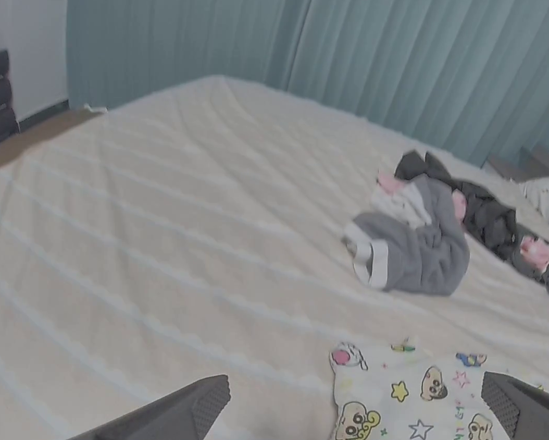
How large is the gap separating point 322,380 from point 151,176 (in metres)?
0.472

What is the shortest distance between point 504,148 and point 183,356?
1924 mm

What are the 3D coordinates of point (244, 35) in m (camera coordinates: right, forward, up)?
(-0.204, 1.302, 0.948)

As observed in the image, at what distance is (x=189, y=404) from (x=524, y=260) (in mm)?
740

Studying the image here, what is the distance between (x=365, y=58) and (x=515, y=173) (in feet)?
3.562

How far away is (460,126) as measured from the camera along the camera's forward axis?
1264mm

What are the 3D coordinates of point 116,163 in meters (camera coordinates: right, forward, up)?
(-0.331, 0.550, 0.118)

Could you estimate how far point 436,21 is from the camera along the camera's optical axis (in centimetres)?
101.4

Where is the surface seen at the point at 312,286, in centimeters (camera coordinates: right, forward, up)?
(5.2, 37.7, -9.5)

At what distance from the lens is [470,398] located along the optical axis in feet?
0.713

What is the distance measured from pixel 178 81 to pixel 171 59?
0.434ft

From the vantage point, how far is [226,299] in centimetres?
34.5

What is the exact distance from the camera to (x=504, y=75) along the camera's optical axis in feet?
3.354

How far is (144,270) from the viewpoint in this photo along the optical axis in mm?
361

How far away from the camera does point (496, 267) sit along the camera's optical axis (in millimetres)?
474

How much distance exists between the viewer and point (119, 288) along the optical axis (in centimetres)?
33.2

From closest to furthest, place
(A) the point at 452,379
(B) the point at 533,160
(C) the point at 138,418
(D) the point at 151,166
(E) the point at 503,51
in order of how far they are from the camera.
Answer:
(C) the point at 138,418
(A) the point at 452,379
(D) the point at 151,166
(E) the point at 503,51
(B) the point at 533,160

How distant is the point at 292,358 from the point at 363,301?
0.139 metres

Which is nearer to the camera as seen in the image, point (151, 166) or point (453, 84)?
point (151, 166)

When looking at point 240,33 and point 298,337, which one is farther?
point 240,33

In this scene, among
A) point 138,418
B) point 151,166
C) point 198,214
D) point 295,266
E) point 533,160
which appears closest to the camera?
point 138,418

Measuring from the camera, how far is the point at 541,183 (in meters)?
0.856

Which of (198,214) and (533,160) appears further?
(533,160)
